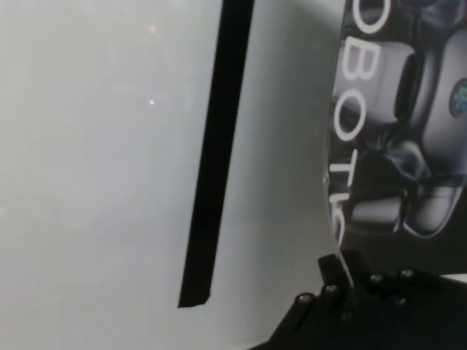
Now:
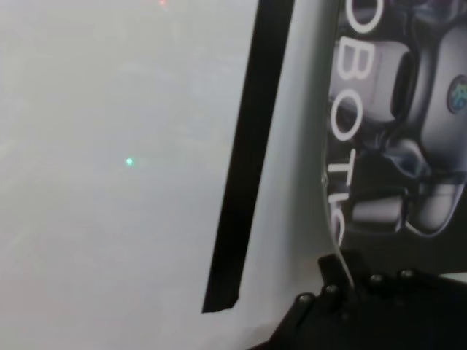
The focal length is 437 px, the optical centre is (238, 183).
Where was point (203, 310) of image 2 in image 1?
[179, 305]
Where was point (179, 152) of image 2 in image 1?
[152, 173]
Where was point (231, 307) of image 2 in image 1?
[204, 303]
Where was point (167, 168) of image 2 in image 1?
[143, 186]
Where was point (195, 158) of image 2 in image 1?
[166, 178]
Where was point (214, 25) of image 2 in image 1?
[178, 71]
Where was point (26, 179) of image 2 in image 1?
[28, 198]
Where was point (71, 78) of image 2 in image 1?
[63, 118]
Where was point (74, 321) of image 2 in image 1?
[68, 313]
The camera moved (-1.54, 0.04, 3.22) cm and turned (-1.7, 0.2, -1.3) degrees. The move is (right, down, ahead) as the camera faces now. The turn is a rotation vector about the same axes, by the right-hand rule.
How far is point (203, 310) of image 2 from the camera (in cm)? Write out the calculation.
Match in image 1: (179, 305)
Lens distortion: small
With the camera's turn undone = (179, 305) rotated by (1.7, -0.2, 1.3) degrees = (175, 290)
Shift in x = 175 - 203 = -28 px
Pixels from centre = 175 - 238 = -63 px
Depth = (focal length × move right - pixels from centre × move ahead) / shift = (437 × (-1.54) - (-63) × 3.22) / (-28) = (-672.98 - (-202.86)) / (-28) = -470.12 / (-28) = 16.8 cm
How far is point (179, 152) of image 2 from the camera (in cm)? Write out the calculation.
Match in image 1: (152, 173)
Lens distortion: small
With the camera's turn undone = (152, 173) rotated by (1.7, -0.2, 1.3) degrees = (151, 158)
Shift in x = 151 - 179 = -28 px
Pixels from centre = 151 - 238 = -87 px
Depth = (focal length × move right - pixels from centre × move ahead) / shift = (437 × (-1.54) - (-87) × 3.22) / (-28) = (-672.98 - (-280.14)) / (-28) = -392.84 / (-28) = 14.0 cm
